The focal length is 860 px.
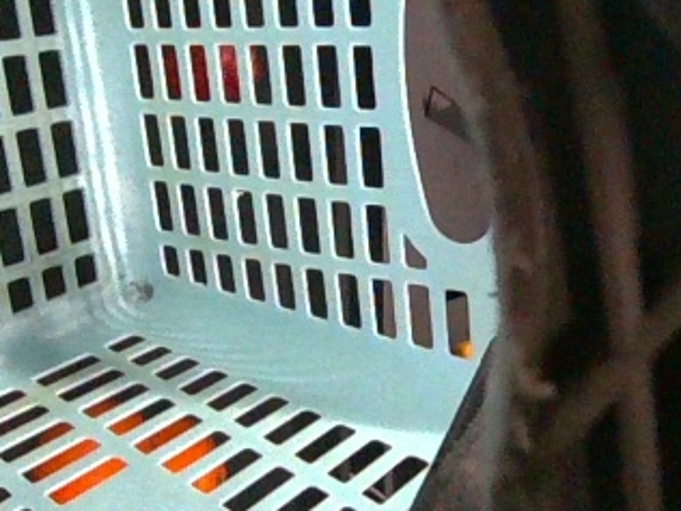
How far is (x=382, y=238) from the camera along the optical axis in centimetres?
30.2

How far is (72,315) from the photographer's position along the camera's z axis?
0.36m

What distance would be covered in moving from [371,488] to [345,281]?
7.6 cm

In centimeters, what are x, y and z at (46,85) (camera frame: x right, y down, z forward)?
(-11.1, -6.5, 34.0)

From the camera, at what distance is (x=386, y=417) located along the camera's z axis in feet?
1.01

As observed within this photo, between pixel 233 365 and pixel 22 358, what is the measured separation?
8.0 centimetres

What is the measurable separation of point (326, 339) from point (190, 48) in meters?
0.12

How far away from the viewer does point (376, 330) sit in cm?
31.4

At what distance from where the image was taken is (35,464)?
0.980ft

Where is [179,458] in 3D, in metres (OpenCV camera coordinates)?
(-0.051, 0.066, 0.297)

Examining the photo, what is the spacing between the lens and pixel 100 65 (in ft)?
1.14

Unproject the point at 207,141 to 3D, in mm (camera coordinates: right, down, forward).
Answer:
(-49, -43, 331)

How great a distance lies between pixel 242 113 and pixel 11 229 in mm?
100

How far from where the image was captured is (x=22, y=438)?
309 mm

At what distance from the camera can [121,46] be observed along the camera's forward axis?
0.34m

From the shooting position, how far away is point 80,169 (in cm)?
35.6

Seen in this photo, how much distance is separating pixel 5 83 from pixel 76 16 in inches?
1.44

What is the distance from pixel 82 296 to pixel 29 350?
0.03m
